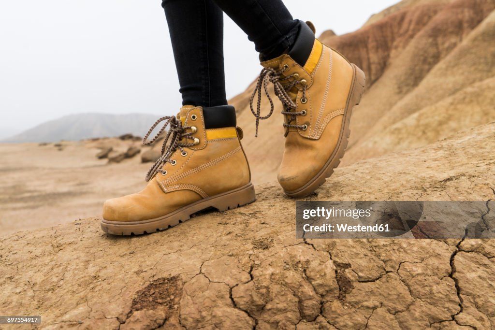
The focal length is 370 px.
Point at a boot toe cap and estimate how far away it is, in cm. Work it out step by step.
Pixel: (295, 178)
Opposite edges: (279, 181), (317, 171)
Size in the image = √((317 − 279)² + (181 − 171)²) = 39 px
True size ≈ 6.8 cm
Depth = focal length × true size ÷ size in the image = 370 × 6.8 ÷ 39 = 64.5 cm
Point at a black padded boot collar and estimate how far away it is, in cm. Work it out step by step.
Pixel: (302, 44)
Opposite edges: (298, 64), (307, 24)
Size in the image = √((307 − 298)² + (64 − 24)²) = 41 px
True size ≈ 6.8 cm
Depth = focal length × true size ÷ size in the image = 370 × 6.8 ÷ 41 = 61.4 cm
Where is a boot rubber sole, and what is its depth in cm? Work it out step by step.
Pixel: (182, 213)
Opposite edges: (107, 233), (254, 193)
Size in the image = √((254 − 107)² + (233 − 193)²) = 152 px
True size ≈ 26.5 cm
Depth = focal length × true size ÷ size in the image = 370 × 26.5 ÷ 152 = 64.5 cm
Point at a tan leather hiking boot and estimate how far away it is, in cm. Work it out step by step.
Pixel: (311, 109)
Opposite edges: (307, 194), (311, 25)
Size in the image = √((311 − 307)² + (194 − 25)²) = 169 px
True size ≈ 29.8 cm
Depth = focal length × true size ÷ size in the image = 370 × 29.8 ÷ 169 = 65.2 cm
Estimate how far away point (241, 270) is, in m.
0.484
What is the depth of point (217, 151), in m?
0.646
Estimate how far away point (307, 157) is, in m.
0.630
